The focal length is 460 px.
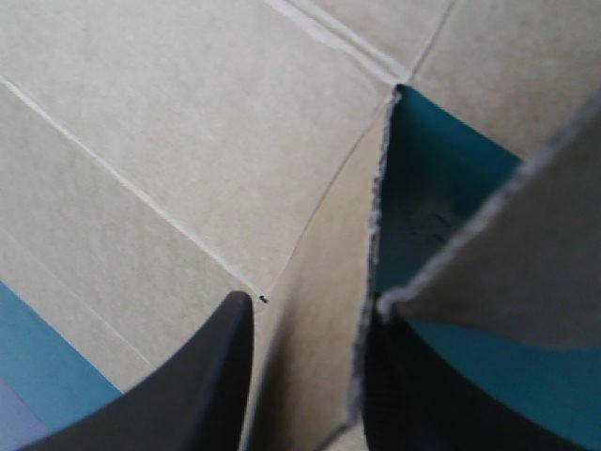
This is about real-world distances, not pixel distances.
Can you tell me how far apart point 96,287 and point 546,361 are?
277mm

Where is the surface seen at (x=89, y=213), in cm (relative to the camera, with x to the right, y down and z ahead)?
(-12.0, 0.6, 26.7)

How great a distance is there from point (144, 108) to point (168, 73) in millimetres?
26

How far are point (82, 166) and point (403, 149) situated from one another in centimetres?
18.3

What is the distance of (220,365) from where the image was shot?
83 millimetres

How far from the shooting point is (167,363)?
0.279 ft

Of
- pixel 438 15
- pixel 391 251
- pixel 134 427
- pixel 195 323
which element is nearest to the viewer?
pixel 134 427

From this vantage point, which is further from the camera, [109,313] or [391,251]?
[109,313]

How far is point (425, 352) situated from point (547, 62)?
6.5 centimetres

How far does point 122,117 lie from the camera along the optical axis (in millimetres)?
202

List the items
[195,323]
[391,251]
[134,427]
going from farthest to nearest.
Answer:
[195,323], [391,251], [134,427]

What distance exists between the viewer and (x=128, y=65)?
181 mm

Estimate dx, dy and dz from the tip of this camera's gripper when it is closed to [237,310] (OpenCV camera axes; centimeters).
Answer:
(-1.5, -0.8, -1.8)

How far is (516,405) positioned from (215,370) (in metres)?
0.118

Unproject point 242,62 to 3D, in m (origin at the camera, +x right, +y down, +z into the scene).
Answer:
(-0.018, -0.045, 0.147)

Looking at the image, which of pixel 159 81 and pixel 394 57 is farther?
pixel 159 81

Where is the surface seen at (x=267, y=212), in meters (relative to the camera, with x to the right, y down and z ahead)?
(-0.012, 0.004, 0.176)

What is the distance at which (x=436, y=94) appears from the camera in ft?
0.379

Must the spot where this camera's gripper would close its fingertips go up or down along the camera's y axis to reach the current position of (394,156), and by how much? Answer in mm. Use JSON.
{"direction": "up", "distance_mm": 46}

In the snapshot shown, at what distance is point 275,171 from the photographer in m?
0.163

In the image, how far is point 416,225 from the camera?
5.51 inches

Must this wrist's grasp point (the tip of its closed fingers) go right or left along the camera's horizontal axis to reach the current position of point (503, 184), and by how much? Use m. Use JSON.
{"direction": "right", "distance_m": 0.050}

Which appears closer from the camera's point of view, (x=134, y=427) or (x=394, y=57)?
(x=134, y=427)

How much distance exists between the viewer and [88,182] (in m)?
0.249

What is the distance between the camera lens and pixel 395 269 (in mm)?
153

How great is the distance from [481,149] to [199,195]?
11.9 cm

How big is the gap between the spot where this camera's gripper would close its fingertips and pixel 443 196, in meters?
0.052
